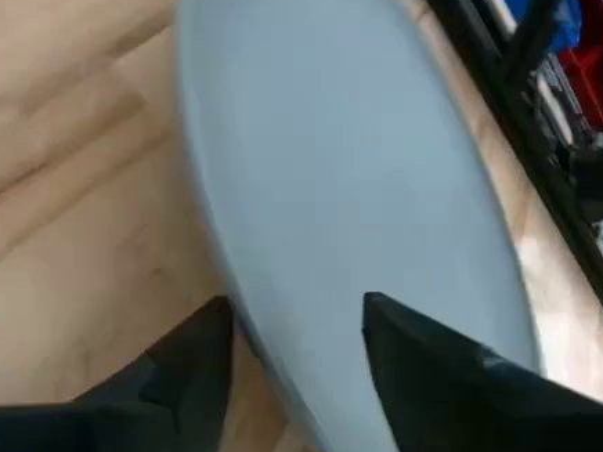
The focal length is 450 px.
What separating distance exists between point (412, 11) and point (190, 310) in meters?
0.283

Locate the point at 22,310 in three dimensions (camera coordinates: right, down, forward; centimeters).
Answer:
(-7.6, 2.3, 11.3)

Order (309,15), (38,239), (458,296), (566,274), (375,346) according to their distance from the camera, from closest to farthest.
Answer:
1. (375,346)
2. (38,239)
3. (309,15)
4. (458,296)
5. (566,274)

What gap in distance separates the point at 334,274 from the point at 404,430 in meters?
0.085

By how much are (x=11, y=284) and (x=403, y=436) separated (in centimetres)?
10.4

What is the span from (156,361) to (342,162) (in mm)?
137

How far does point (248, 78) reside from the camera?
0.515 ft

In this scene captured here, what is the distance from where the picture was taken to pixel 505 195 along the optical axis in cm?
37.2

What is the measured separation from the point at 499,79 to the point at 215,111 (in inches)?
11.86

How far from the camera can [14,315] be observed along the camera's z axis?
0.111m

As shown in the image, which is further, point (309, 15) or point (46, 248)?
point (309, 15)

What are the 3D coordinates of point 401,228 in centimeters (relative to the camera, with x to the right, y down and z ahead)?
(4.5, 0.1, 20.9)

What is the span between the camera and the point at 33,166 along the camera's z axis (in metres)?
0.124

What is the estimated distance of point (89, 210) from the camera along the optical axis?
5.24 inches

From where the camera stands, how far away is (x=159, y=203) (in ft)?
0.499

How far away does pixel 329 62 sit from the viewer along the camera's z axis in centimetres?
19.7

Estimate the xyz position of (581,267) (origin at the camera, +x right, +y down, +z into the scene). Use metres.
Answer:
(0.265, 0.040, 0.455)

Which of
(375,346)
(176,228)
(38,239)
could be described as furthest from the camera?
(176,228)

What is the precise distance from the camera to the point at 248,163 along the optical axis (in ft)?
0.490

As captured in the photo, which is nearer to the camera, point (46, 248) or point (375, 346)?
point (375, 346)

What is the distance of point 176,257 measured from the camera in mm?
151

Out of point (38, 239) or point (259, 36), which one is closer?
point (38, 239)

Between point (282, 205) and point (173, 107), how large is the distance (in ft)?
0.188
